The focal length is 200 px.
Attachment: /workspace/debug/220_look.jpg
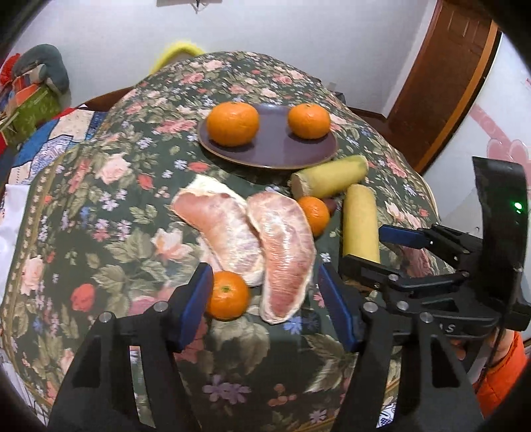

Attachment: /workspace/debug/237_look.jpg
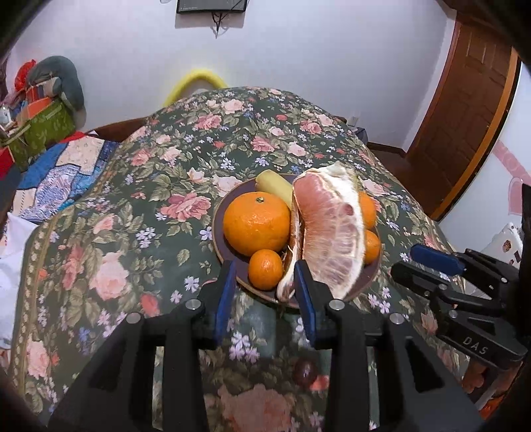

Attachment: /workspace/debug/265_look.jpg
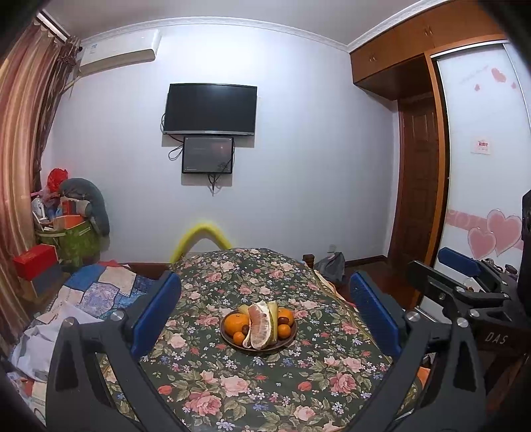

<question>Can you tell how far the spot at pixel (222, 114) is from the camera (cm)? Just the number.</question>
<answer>143.8</answer>
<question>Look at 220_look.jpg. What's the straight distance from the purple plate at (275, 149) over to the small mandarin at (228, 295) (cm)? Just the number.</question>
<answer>19.9</answer>
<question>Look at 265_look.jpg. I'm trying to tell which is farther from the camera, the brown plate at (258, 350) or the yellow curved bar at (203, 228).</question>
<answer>yellow curved bar</answer>
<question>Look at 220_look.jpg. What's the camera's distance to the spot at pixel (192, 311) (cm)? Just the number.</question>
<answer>7.7</answer>
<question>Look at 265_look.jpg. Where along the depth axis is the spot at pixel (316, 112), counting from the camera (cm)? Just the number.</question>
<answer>170.8</answer>
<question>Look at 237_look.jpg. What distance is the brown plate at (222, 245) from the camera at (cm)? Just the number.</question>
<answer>19.6</answer>
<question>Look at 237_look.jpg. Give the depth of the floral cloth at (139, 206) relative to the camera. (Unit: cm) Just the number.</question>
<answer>20.6</answer>
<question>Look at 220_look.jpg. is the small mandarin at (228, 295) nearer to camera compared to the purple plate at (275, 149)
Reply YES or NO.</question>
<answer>YES.</answer>
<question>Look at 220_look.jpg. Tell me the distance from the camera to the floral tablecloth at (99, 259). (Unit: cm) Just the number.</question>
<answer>12.1</answer>
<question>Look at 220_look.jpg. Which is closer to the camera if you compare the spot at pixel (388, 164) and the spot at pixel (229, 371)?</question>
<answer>spot at pixel (229, 371)</answer>
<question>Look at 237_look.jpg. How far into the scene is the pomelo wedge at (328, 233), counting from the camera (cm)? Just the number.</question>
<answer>15.0</answer>
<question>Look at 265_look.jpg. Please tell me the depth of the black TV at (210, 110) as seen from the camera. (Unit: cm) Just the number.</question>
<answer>140.6</answer>
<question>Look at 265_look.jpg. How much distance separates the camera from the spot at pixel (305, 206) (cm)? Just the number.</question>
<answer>185.9</answer>
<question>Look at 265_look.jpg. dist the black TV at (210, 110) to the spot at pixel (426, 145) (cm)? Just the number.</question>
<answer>214.2</answer>
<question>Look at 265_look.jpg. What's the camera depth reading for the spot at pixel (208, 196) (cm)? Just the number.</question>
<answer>160.8</answer>
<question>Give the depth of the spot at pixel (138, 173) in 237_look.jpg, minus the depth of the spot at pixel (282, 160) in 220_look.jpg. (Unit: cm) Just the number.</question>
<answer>6.9</answer>
